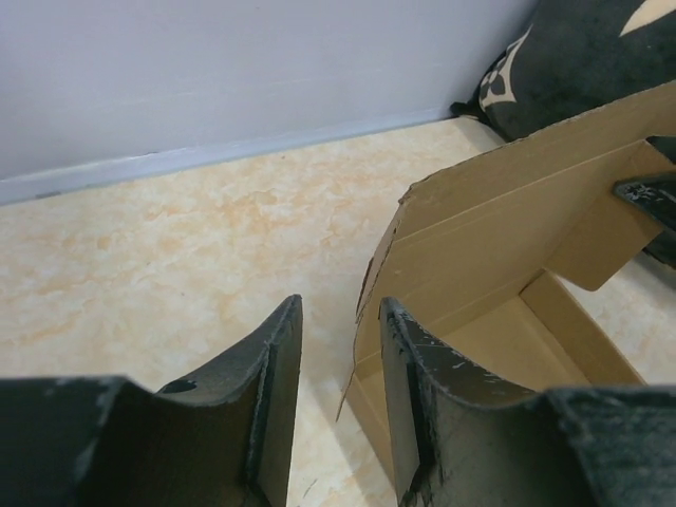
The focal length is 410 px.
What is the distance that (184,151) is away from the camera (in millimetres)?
572

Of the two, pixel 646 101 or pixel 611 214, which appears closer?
pixel 646 101

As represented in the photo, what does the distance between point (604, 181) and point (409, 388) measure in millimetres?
337

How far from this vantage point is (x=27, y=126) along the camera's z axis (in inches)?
18.05

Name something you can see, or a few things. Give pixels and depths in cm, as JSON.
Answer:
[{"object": "paper box", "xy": [496, 263], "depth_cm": 36.4}]

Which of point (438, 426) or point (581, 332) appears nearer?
point (438, 426)

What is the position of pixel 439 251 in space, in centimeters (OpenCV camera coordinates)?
(6.4, -0.2, 27.4)

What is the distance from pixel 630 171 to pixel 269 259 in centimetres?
37.2

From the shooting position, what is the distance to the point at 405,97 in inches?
26.70

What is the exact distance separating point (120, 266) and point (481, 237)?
38.9cm

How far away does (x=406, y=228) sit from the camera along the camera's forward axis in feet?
0.72

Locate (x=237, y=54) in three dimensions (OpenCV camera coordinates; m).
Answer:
(-0.128, -0.241, 0.495)

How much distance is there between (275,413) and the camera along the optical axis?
9.2 cm

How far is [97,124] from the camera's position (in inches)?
19.32

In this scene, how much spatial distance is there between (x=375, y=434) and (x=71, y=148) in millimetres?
486

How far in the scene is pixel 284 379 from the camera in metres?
0.11

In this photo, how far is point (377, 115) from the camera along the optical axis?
68.2cm

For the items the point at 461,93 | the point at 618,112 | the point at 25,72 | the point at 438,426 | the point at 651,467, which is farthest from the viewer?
the point at 461,93
